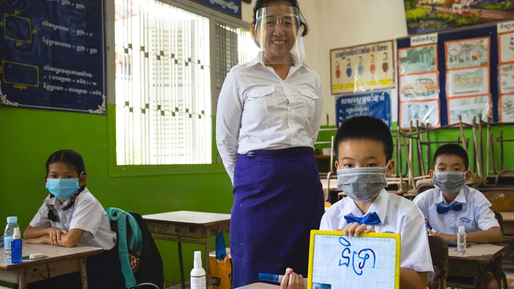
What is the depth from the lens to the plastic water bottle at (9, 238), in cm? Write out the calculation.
Edges: (14, 216), (5, 261)
Physical span parallel to the image plane ≈ 22.4 cm
Span in the image = √((14 − 5)² + (261 − 216)²) = 46 px
Focal length ≈ 470 px
Depth = focal length × physical span ÷ span in the image = 470 × 22.4 ÷ 46 = 228.9 cm
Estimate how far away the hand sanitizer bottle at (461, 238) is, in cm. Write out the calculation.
Edges: (461, 225), (461, 255)
Physical span parallel to the image plane ≈ 15.4 cm
Span in the image = 255 − 225 = 30 px
Depth = focal length × physical span ÷ span in the image = 470 × 15.4 ÷ 30 = 241.3 cm
